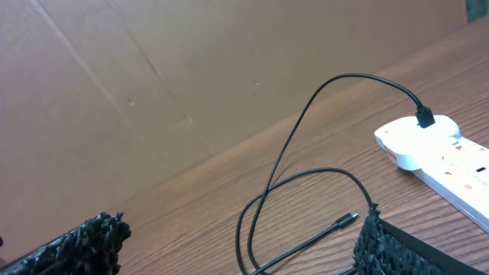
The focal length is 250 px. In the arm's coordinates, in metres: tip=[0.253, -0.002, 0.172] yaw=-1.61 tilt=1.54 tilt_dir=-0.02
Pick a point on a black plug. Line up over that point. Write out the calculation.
Black plug: pixel (424, 118)
Where the gripper would land: below the image
Offset right in the image: about 0.159 m
Offset up in the image: about 0.181 m
Image right, in the arm's axes = (cos(yaw), sin(yaw)) = (cos(-1.61), sin(-1.61)) = (-0.039, -0.999)
Image up, in the arm's axes = (-sin(yaw), cos(yaw)) = (0.999, -0.039)
Move = offset right * image right + offset up * image up = 0.159 * (-0.039, -0.999) + 0.181 * (0.999, -0.039) = (0.175, -0.166) m
New position = tip + move = (0.253, -0.002) + (0.175, -0.166) = (0.428, -0.168) m
Length of the move = sqrt(0.175^2 + (-0.166)^2) = 0.241 m
Lined up before the move (within 0.02 m)? 0.241 >= 0.02, so no
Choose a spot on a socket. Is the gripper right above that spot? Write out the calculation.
Socket: pixel (451, 162)
Where the gripper would land: below the image
Offset right in the image: about 0.160 m
Offset up in the image: about 0.152 m
Image right, in the arm's axes = (cos(yaw), sin(yaw)) = (cos(-1.61), sin(-1.61)) = (-0.039, -0.999)
Image up, in the arm's axes = (-sin(yaw), cos(yaw)) = (0.999, -0.039)
Move = offset right * image right + offset up * image up = 0.160 * (-0.039, -0.999) + 0.152 * (0.999, -0.039) = (0.146, -0.166) m
New position = tip + move = (0.253, -0.002) + (0.146, -0.166) = (0.399, -0.168) m
Length of the move = sqrt(0.146^2 + (-0.166)^2) = 0.221 m
Lined up (within 0.02 m)? 0.221 >= 0.02, so no
